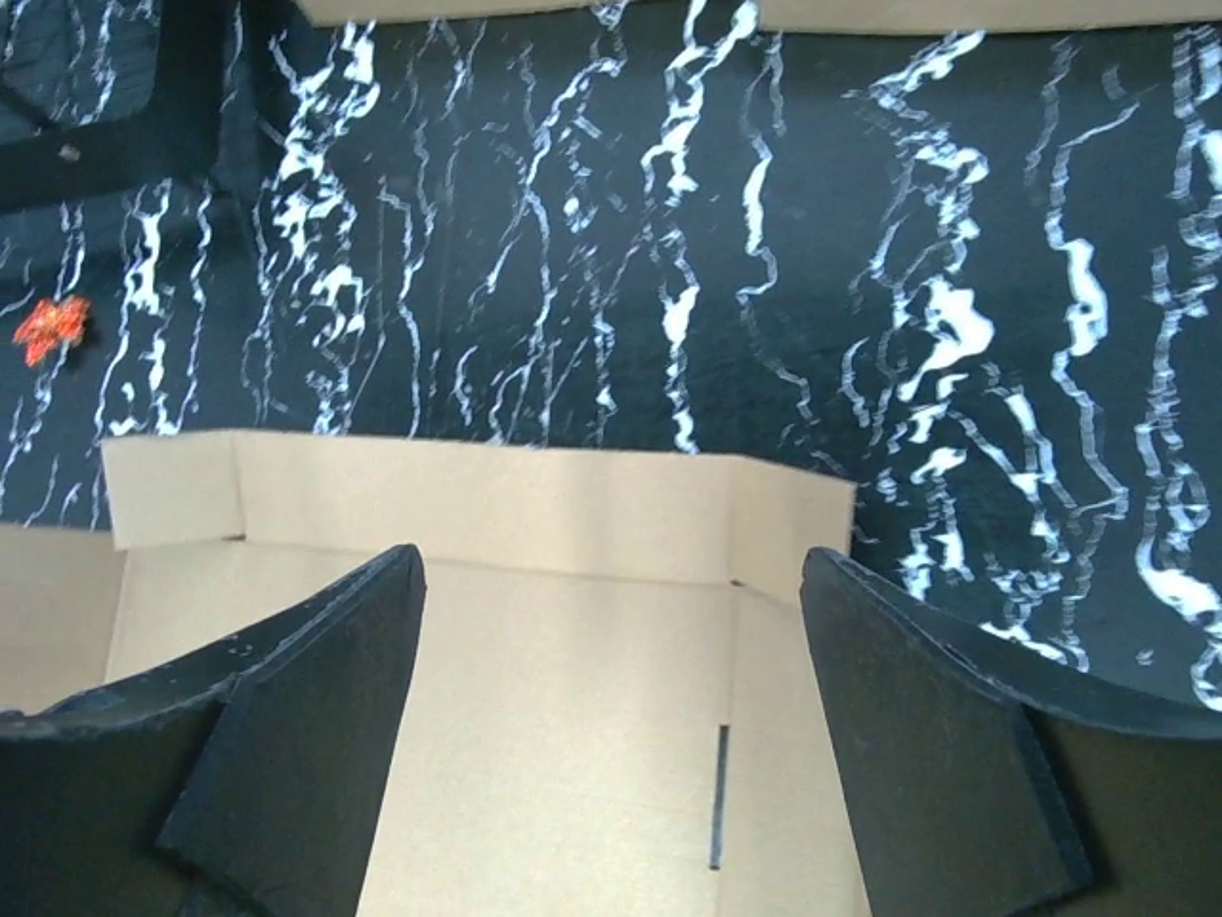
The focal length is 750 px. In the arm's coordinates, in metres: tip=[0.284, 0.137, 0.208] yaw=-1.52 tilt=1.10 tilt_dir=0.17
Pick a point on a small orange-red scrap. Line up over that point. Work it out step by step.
Small orange-red scrap: pixel (52, 325)
Spot straight below the gripper: (720, 600)
Gap right in the picture: about -0.383 m
Gap up in the picture: about 0.165 m
Picture right, in the arm's axes = (cos(yaw), sin(yaw)) = (cos(-1.52), sin(-1.52)) = (0.051, -0.999)
Picture up, in the arm's axes = (-sin(yaw), cos(yaw)) = (0.999, 0.051)
Move = gap right * picture right + gap up * picture up = -0.383 * (0.051, -0.999) + 0.165 * (0.999, 0.051) = (0.145, 0.391) m
Target = tip + move = (0.284, 0.137) + (0.145, 0.391) = (0.429, 0.528) m
Length of the move = sqrt(0.145^2 + 0.391^2) = 0.417 m
Already lined up (within 0.02 m)? 0.417 >= 0.02, so no
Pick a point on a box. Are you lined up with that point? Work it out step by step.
Box: pixel (596, 644)
Spot straight below the gripper: (720, 600)
Gap right in the picture: about -0.056 m
Gap up in the picture: about -0.019 m
Picture right, in the arm's axes = (cos(yaw), sin(yaw)) = (cos(-1.52), sin(-1.52)) = (0.051, -0.999)
Picture up, in the arm's axes = (-sin(yaw), cos(yaw)) = (0.999, 0.051)
Move = gap right * picture right + gap up * picture up = -0.056 * (0.051, -0.999) + (-0.019) * (0.999, 0.051) = (-0.022, 0.055) m
Target = tip + move = (0.284, 0.137) + (-0.022, 0.055) = (0.262, 0.192) m
Length of the move = sqrt((-0.022)^2 + 0.055^2) = 0.059 m
Lined up (within 0.02 m)? 0.059 >= 0.02, so no
